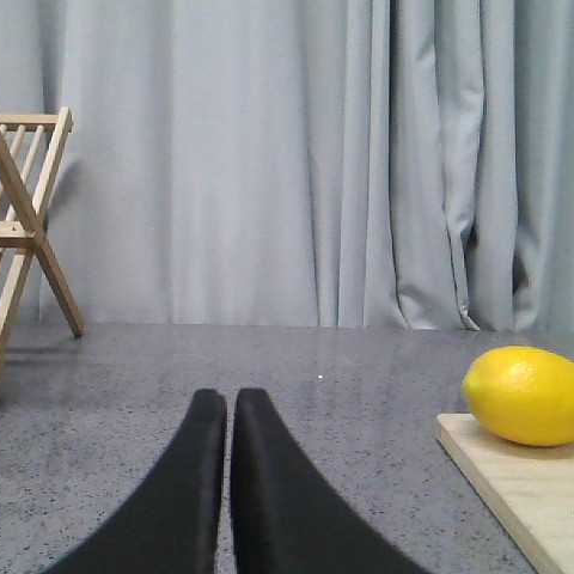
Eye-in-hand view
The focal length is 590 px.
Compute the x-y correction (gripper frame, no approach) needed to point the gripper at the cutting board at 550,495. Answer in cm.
18.3 centimeters to the right and 16.9 centimeters down
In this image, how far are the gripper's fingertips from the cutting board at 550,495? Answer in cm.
30.1 centimeters
